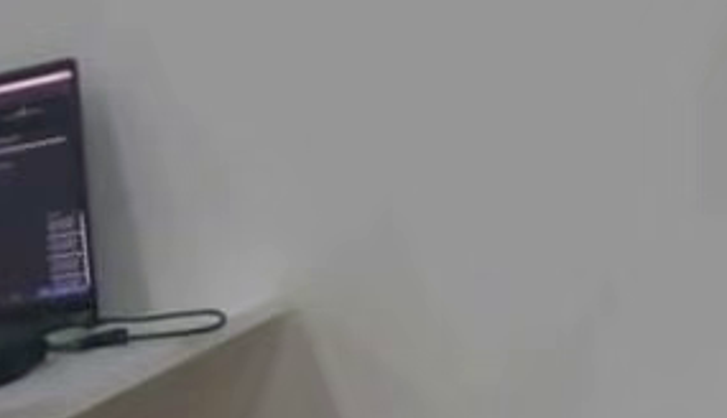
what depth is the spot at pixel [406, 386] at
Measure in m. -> 0.790 m
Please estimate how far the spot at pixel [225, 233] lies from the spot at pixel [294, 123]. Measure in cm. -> 12.8 cm
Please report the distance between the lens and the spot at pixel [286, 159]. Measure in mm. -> 819 mm
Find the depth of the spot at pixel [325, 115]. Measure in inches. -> 31.7 in
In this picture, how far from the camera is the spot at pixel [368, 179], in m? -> 0.792 m
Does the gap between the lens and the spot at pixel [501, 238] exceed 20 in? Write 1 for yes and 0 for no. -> 1
